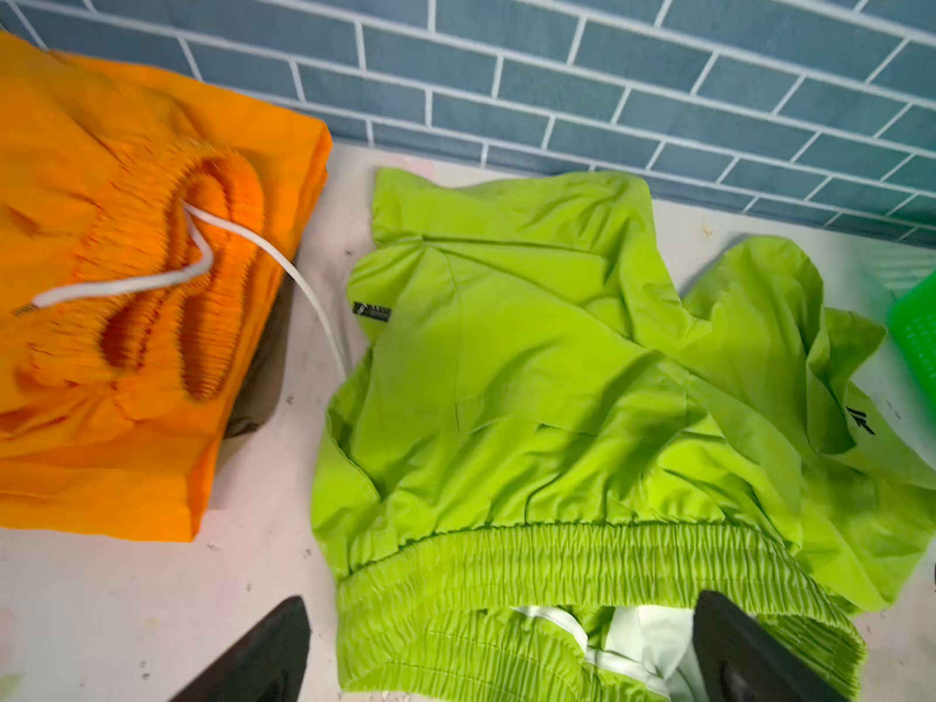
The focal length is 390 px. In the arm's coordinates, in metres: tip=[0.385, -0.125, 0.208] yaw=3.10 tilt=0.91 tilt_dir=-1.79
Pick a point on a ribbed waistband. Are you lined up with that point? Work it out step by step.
Ribbed waistband: at (430, 635)
Spot straight below the gripper: (440, 584)
Error right in the image: about -0.002 m
Error up in the image: about -0.026 m
Image right, in the arm's axes = (cos(yaw), sin(yaw)) = (cos(3.10), sin(3.10)) = (-0.999, 0.042)
Image up, in the arm's axes = (-sin(yaw), cos(yaw)) = (-0.042, -0.999)
Move = error right * image right + error up * image up = -0.002 * (-0.999, 0.042) + (-0.026) * (-0.042, -0.999) = (0.003, 0.026) m
Goal = tip + move = (0.385, -0.125) + (0.003, 0.026) = (0.388, -0.099) m
Distance to move = sqrt(0.003^2 + 0.026^2) = 0.026 m
Lined up (within 0.02 m)? 0.026 >= 0.02, so no
